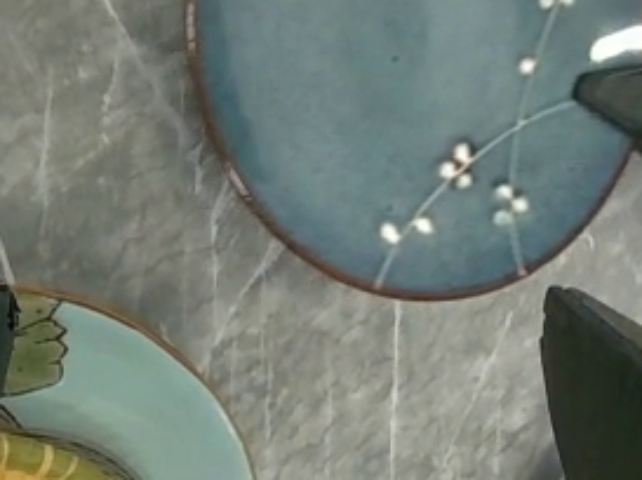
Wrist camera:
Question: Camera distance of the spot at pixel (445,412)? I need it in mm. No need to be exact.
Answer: 484 mm.

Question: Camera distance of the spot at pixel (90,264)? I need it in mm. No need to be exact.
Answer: 374 mm.

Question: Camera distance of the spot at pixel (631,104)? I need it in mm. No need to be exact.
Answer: 390 mm.

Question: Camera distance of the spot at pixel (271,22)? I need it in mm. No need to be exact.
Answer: 325 mm.

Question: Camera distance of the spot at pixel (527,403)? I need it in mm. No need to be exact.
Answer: 522 mm.

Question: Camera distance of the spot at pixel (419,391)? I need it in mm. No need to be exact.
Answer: 475 mm.

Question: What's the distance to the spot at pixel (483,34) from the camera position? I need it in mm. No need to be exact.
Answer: 380 mm.

